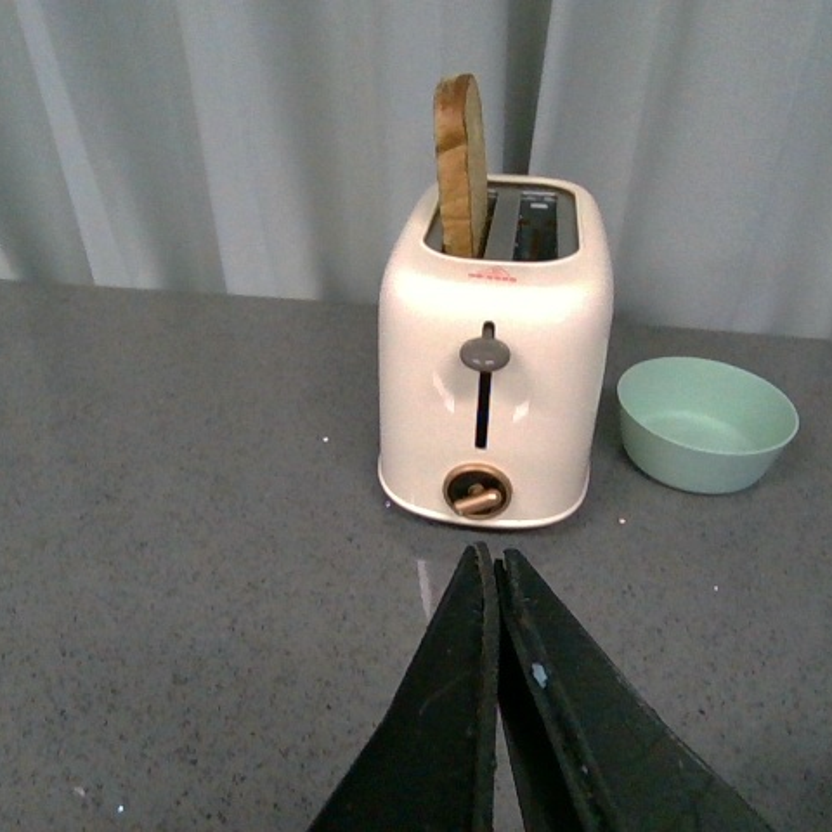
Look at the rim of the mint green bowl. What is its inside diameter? 12.4 cm.
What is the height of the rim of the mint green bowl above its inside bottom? 4.3 cm.
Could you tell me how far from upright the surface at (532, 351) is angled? 5°.
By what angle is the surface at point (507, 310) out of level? 52°.
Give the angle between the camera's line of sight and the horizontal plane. 32°.
